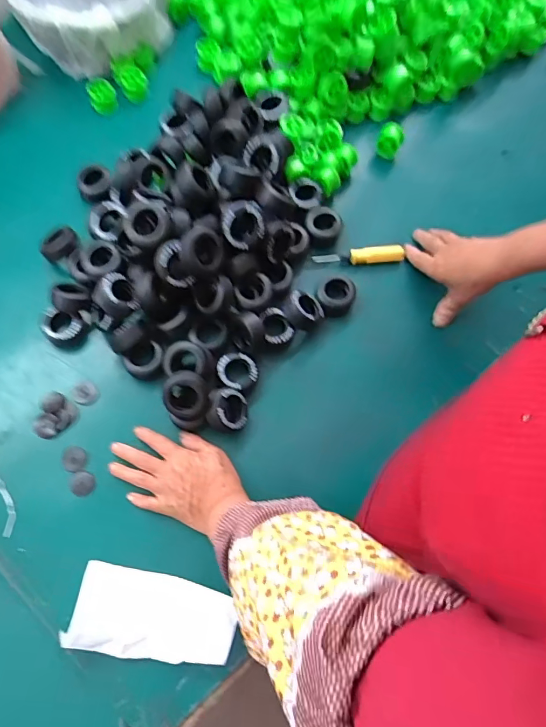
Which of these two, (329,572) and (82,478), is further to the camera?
(82,478)

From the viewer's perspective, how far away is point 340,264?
608 mm

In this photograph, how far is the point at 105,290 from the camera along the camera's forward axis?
1.544 ft

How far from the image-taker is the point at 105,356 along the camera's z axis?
511 mm

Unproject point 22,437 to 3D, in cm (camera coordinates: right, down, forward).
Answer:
(-28.9, 8.7, 45.3)

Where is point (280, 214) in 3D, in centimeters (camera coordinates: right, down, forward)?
(0.3, -17.1, 54.9)

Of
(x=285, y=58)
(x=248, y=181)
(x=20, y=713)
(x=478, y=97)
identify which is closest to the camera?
(x=20, y=713)

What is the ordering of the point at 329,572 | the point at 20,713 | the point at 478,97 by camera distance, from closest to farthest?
1. the point at 329,572
2. the point at 20,713
3. the point at 478,97

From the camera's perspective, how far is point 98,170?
608 millimetres

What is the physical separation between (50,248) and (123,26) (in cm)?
35.3

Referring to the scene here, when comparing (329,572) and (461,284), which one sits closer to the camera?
(329,572)

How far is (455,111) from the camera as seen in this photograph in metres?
0.739

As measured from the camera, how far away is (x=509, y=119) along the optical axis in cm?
76.3

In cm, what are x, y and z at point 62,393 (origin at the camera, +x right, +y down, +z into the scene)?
(-25.2, 3.9, 48.3)

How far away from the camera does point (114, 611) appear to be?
0.390 m

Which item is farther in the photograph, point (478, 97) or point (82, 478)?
point (478, 97)

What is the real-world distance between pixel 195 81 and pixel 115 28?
0.128 metres

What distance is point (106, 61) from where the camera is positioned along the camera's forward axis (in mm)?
689

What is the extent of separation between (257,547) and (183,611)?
190mm

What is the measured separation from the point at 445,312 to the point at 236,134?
13.64 inches

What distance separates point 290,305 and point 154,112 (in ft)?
1.315

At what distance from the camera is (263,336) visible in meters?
0.526

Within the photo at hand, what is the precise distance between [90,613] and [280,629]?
0.270 meters
